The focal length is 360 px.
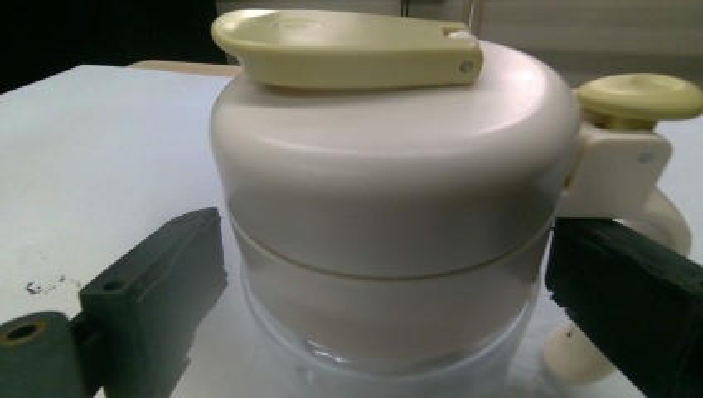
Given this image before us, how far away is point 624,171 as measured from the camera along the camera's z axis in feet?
0.236

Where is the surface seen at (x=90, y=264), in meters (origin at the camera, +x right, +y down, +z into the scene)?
(-0.146, 0.037, 0.200)

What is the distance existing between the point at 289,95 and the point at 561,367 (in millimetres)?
143

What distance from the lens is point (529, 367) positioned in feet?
0.461

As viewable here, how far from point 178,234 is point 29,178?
0.302 m

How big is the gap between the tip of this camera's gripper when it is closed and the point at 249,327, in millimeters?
90

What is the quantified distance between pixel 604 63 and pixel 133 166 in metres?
1.415

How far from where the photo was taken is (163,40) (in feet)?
3.718

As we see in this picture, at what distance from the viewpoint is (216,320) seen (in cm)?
16.5

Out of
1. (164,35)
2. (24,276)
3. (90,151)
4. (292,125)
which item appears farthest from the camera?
(164,35)

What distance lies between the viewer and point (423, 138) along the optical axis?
0.166 feet

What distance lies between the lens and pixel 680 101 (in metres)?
0.068

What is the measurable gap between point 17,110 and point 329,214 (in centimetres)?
52.0

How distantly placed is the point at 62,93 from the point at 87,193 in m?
0.273

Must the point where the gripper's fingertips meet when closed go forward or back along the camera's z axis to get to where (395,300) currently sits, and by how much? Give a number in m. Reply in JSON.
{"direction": "back", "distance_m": 0.054}

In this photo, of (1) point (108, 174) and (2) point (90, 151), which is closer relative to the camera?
(1) point (108, 174)

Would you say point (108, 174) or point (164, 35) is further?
point (164, 35)

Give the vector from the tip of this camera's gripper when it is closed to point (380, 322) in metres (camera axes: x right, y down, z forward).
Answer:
(-0.004, 0.015, -0.050)

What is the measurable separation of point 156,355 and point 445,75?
0.068 metres

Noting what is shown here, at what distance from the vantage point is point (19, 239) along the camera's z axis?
220mm

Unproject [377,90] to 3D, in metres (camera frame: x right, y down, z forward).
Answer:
(0.004, -0.018, 0.062)

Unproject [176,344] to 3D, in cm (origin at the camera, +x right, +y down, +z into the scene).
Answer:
(-3.2, 2.7, 6.6)

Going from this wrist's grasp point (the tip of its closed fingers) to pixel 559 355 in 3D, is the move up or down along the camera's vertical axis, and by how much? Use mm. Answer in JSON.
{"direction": "down", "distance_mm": 54}

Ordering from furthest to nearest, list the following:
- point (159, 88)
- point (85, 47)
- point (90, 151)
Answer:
1. point (85, 47)
2. point (159, 88)
3. point (90, 151)

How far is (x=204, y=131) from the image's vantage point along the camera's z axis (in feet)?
1.077

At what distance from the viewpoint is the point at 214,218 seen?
0.257ft

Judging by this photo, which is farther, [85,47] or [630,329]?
[85,47]
